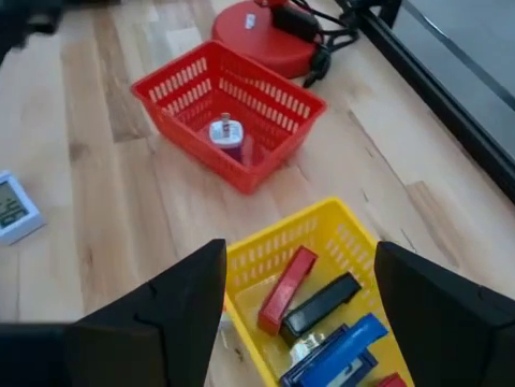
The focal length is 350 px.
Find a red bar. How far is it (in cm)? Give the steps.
Position in the image: (285, 289)
Edge pixels: (263, 330), (307, 249)
Size in pixels = √((307 − 263)² + (330 − 249)²) = 92 px
Actual size ≈ 6.7 cm
Distance from the camera = focal length × actual size / size in pixels = 350 × 6.7 / 92 = 25.5 cm
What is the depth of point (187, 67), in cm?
36.1
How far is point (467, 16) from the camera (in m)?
2.312
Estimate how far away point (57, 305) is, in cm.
26.6
